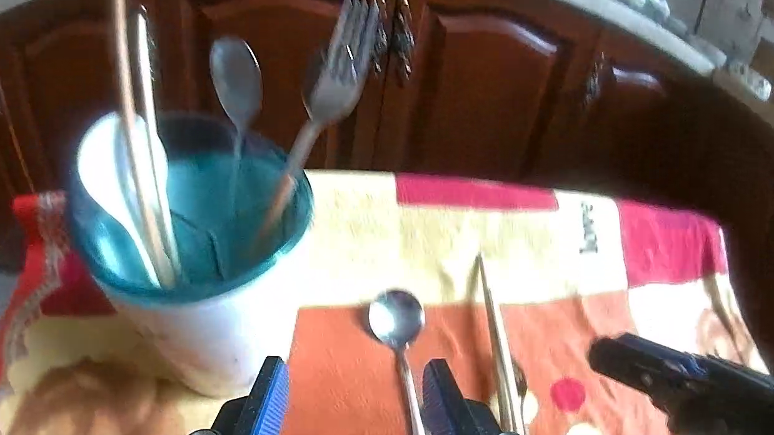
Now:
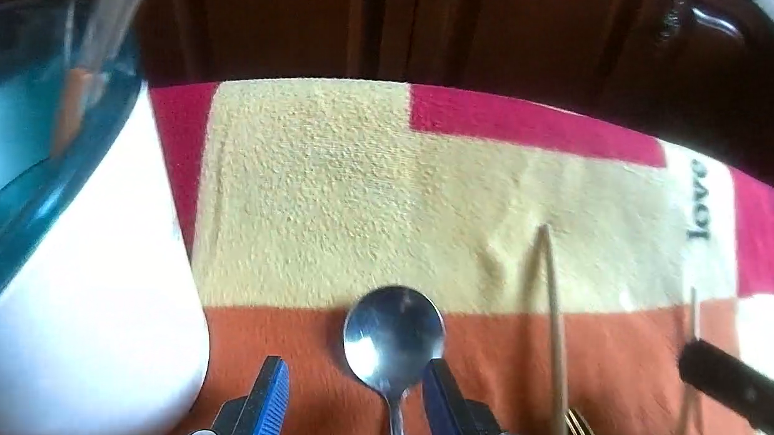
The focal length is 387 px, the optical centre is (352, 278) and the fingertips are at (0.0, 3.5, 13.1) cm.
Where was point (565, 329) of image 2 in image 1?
[499, 313]
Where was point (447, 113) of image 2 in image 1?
[416, 192]
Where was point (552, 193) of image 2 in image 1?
[481, 234]
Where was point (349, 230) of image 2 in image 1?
[364, 261]
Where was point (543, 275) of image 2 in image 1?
[480, 282]
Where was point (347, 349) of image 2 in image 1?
[371, 323]
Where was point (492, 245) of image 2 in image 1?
[446, 267]
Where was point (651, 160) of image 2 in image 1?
[547, 208]
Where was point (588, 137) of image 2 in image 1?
[502, 200]
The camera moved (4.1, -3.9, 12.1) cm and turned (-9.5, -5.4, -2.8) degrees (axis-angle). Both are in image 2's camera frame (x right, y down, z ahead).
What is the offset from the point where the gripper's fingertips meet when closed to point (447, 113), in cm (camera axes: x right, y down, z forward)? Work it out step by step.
Same point in image 1: (416, 192)
Lens distortion: too large to triangulate
Depth ≈ 16.6 cm
Right of the camera ≈ 4.5 cm
Down from the camera ≈ -7.7 cm
From the fingertips = (right, down, depth) - fingertips = (4.5, -7.7, 16.6) - (0.0, 3.5, 13.1) = (4.5, -11.2, 3.5) cm
Between the fingers? no
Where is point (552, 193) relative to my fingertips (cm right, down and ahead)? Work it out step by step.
Same point in image 1: (481, 234)
Lens distortion: too large to triangulate
Depth ≈ 17.1 cm
Right of the camera ≈ 10.0 cm
Down from the camera ≈ -4.2 cm
From the fingertips = (right, down, depth) - fingertips = (10.0, -4.2, 17.1) - (0.0, 3.5, 13.1) = (10.0, -7.7, 4.0) cm
Between the fingers? no
